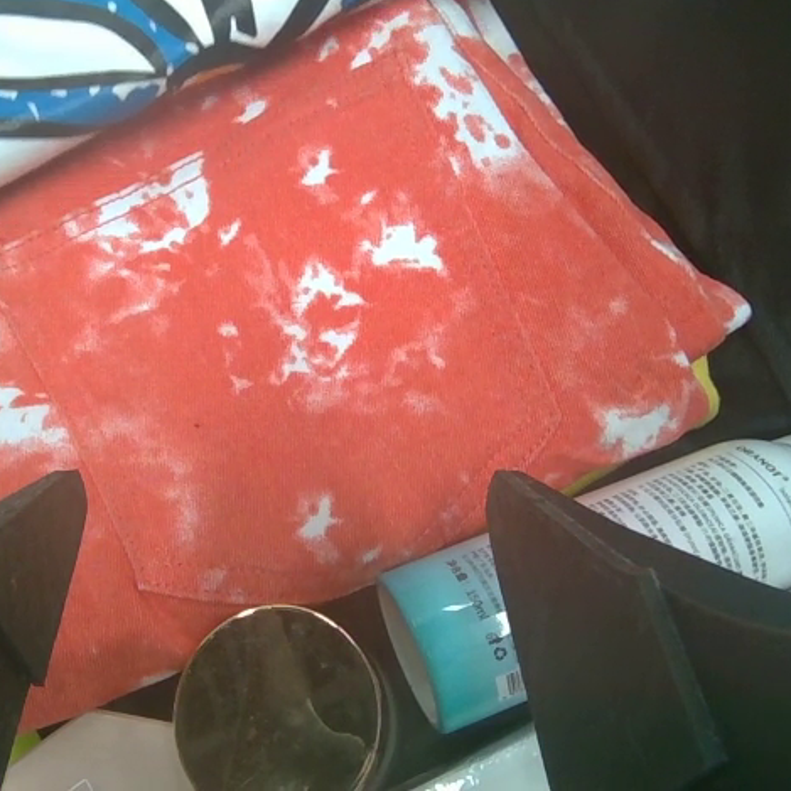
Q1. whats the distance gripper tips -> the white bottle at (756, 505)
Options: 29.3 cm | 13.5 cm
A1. 13.5 cm

